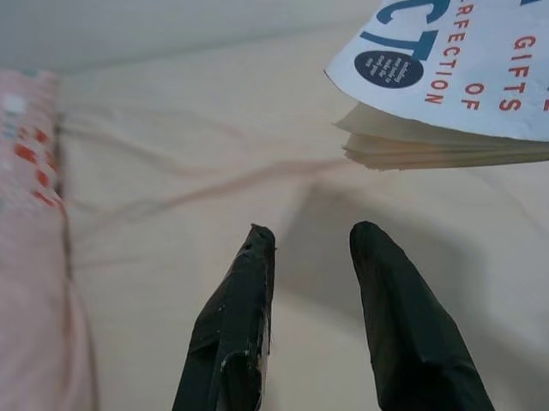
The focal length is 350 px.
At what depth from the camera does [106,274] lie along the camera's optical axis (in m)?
0.365

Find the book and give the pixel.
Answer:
[455, 77]

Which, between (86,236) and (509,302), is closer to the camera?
(509,302)

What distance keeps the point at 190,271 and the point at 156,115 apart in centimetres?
34.6

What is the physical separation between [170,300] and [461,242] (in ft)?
0.935

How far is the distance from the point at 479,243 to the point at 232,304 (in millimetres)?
333

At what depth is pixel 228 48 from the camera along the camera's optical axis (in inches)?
33.16

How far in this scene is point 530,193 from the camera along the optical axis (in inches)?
14.69

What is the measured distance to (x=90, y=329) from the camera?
1.047 ft

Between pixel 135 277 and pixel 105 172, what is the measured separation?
207mm

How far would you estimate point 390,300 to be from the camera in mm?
72

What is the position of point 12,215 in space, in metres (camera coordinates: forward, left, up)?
(0.305, 0.233, -0.005)

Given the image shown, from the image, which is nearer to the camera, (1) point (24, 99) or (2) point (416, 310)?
(2) point (416, 310)

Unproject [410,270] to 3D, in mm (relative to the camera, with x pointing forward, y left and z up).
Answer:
(78, -29, -14)

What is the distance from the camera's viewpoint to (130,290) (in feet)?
1.138

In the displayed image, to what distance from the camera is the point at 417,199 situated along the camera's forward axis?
1.271 feet

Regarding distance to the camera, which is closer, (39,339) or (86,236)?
(39,339)

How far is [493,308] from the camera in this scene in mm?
288
